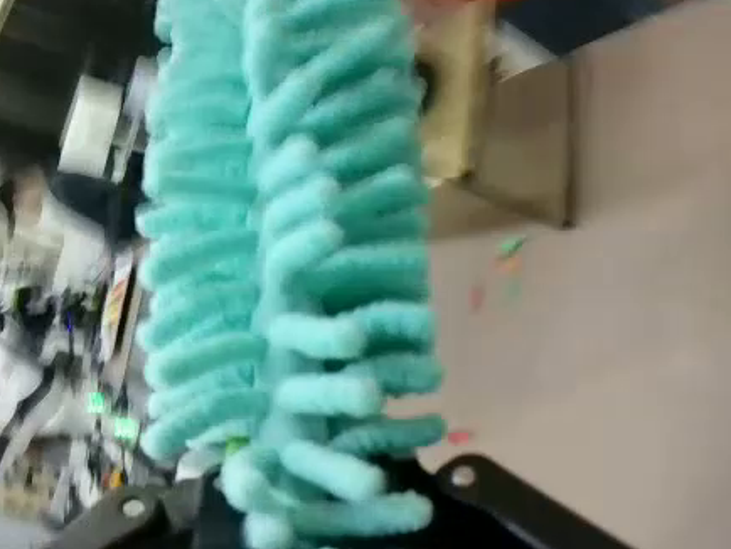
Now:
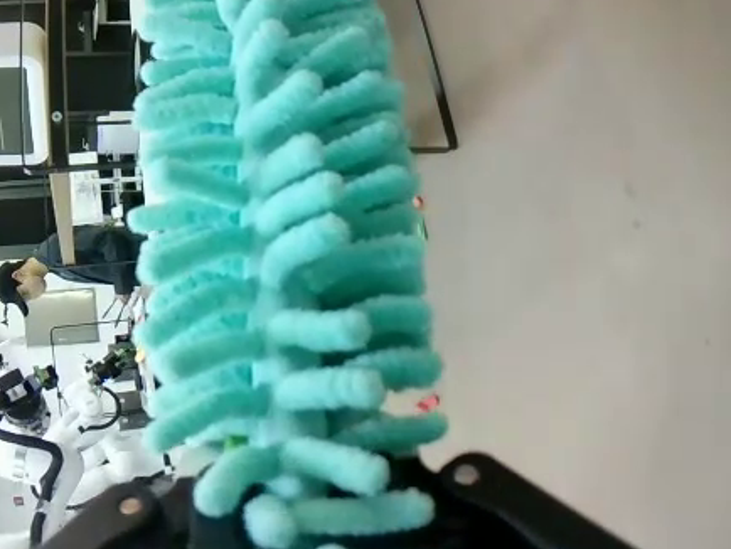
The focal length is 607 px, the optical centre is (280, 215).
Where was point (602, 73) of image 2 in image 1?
[720, 211]
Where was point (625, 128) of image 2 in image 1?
[726, 258]
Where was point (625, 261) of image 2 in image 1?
[694, 358]
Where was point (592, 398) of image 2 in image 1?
[631, 460]
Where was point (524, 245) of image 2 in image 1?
[608, 324]
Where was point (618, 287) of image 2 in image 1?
[682, 376]
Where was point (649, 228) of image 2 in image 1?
[722, 337]
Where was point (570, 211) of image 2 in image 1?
[659, 307]
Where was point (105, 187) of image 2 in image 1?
[114, 147]
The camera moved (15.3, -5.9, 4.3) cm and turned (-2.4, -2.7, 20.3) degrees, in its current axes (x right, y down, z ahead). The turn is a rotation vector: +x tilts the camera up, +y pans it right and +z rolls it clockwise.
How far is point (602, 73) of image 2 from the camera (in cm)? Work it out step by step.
In image 1: (720, 211)
Lens distortion: too large to triangulate
Depth by eye ≈ 36.1 cm
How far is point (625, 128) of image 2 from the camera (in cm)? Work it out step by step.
In image 1: (726, 258)
Lens distortion: too large to triangulate
Depth by eye ≈ 34.8 cm
